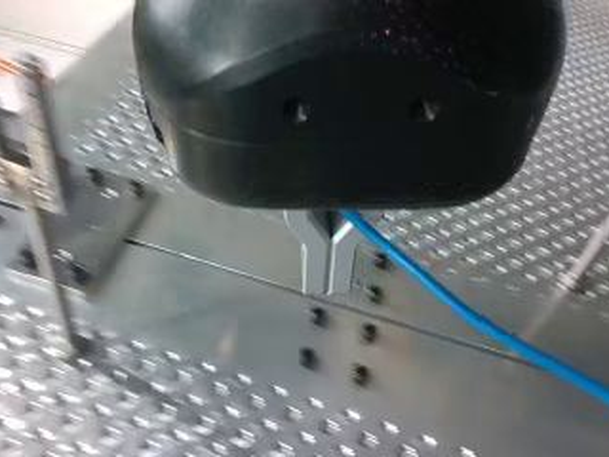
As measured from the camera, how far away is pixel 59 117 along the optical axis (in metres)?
0.43

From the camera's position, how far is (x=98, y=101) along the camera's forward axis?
17.93 inches

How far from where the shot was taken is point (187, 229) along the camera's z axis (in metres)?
0.38

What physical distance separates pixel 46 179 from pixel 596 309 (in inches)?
13.42

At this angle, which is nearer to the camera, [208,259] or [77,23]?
[208,259]

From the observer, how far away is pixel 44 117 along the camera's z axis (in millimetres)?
197

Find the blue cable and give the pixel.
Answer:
(484, 324)

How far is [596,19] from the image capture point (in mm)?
730

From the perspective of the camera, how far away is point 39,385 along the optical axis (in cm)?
28.4

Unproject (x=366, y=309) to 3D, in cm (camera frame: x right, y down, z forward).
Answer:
(3.8, 4.9, 35.2)

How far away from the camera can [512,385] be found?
0.33 metres

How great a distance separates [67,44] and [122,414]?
1701 mm

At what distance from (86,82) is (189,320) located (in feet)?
0.82

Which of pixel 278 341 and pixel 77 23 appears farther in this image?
pixel 77 23

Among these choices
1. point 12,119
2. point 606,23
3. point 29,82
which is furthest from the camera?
point 606,23

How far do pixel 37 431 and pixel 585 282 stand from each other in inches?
13.70

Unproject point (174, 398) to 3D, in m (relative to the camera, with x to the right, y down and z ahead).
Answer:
(-0.066, 0.087, 0.291)

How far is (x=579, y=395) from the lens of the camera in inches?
13.17
